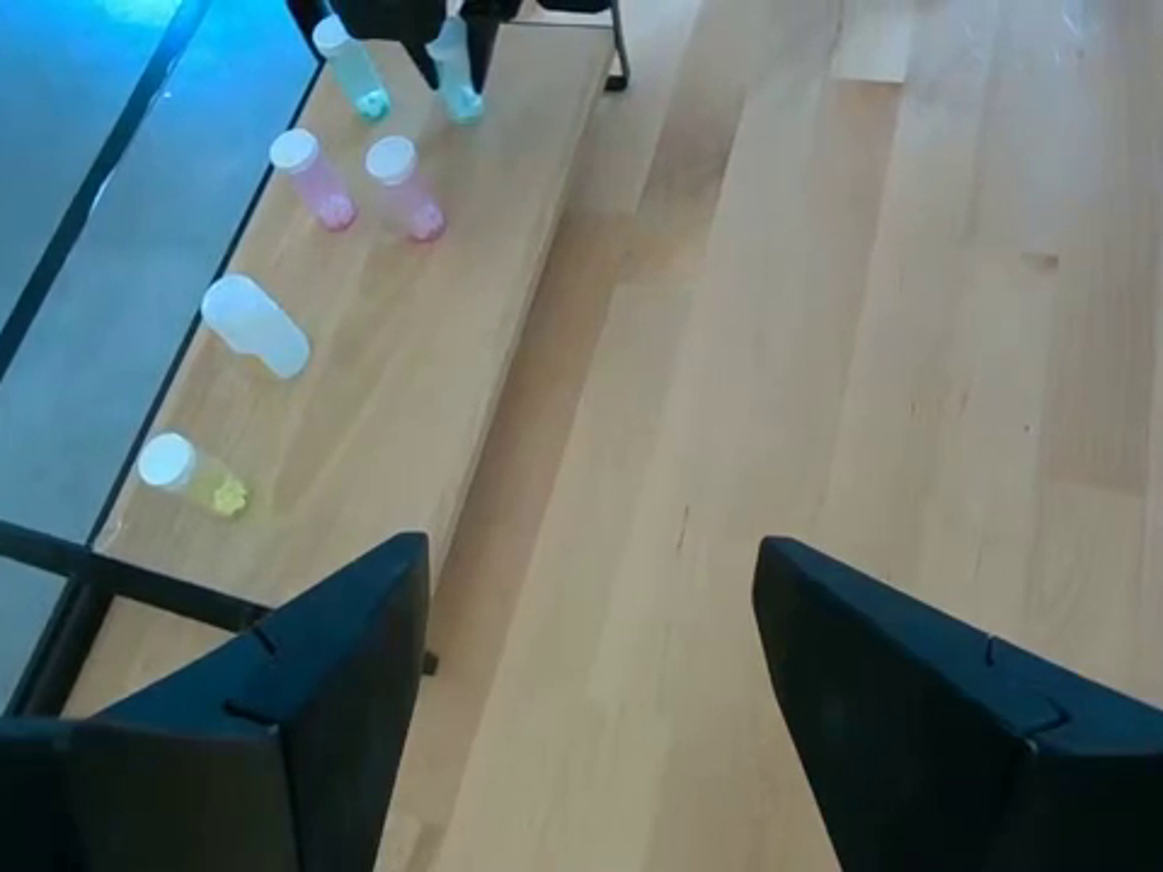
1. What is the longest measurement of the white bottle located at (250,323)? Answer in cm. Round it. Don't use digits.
Seven centimetres
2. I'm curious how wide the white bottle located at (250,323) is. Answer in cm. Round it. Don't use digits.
Three centimetres
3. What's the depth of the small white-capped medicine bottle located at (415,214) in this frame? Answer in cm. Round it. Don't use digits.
Forty-three centimetres
